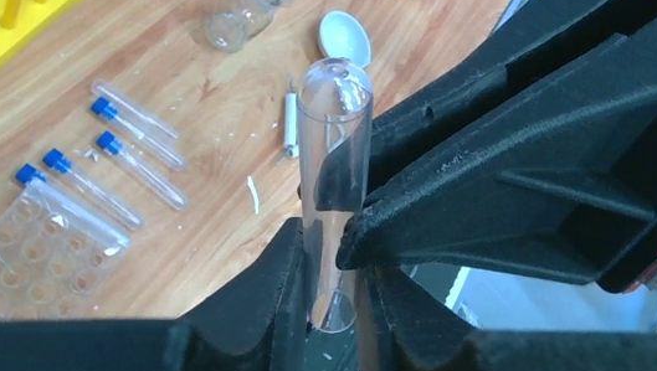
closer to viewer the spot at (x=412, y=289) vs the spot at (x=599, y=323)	spot at (x=412, y=289)
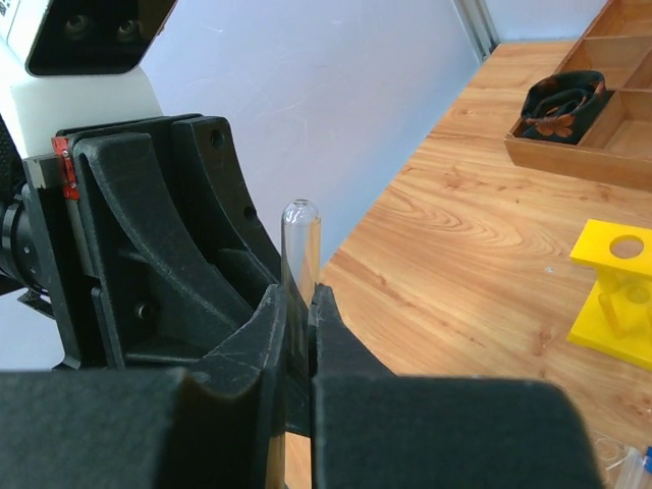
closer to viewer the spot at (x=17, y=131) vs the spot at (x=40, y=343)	spot at (x=17, y=131)
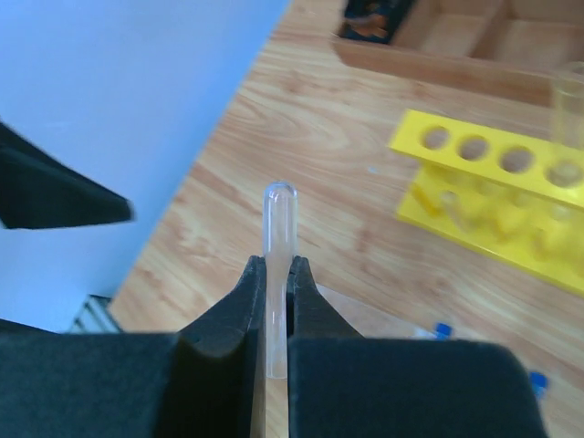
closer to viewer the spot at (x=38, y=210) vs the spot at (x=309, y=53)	spot at (x=38, y=210)
